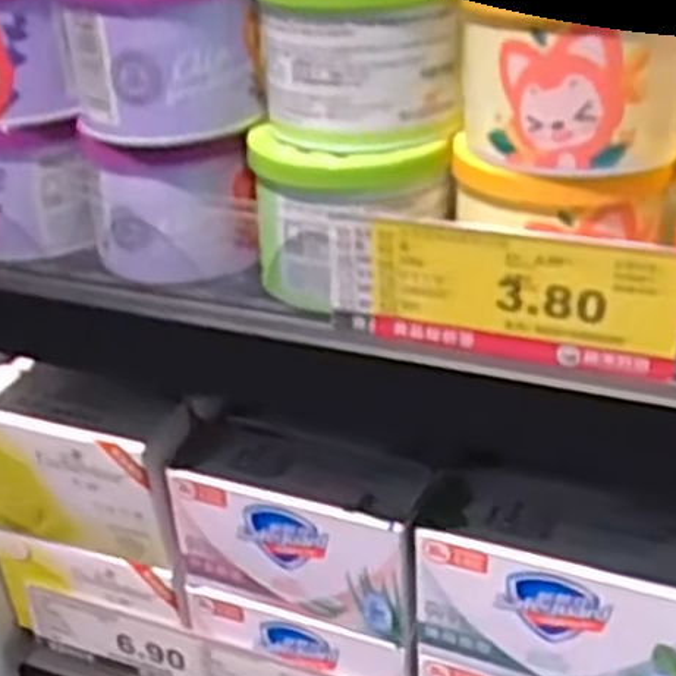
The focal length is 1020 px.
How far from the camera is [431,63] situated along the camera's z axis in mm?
306

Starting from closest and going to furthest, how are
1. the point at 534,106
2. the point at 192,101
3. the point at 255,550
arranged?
the point at 534,106 → the point at 192,101 → the point at 255,550

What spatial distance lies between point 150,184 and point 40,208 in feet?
0.182

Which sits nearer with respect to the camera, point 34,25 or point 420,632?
point 34,25

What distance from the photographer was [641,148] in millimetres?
284

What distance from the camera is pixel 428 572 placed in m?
0.362

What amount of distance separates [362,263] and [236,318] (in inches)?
2.32

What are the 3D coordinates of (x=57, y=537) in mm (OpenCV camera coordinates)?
(-121, 86, 436)

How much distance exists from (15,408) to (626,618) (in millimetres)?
247

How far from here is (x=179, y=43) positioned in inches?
12.44

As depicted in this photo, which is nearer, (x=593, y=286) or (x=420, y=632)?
(x=593, y=286)

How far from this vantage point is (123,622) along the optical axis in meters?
0.449

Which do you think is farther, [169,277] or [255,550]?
[255,550]

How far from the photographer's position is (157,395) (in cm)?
41.4

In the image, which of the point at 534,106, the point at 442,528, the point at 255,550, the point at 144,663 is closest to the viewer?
the point at 534,106

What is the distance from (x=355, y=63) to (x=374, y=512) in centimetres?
15.7

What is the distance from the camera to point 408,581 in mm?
369

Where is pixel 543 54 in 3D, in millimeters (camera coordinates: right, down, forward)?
(54, -75, 272)

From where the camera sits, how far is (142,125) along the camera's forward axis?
32.7 centimetres

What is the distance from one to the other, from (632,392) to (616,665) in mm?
108

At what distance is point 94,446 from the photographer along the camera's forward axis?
0.393 metres

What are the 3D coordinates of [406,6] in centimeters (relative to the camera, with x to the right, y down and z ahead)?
(2.0, -9.7, 30.2)

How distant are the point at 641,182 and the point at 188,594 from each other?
24.9 centimetres
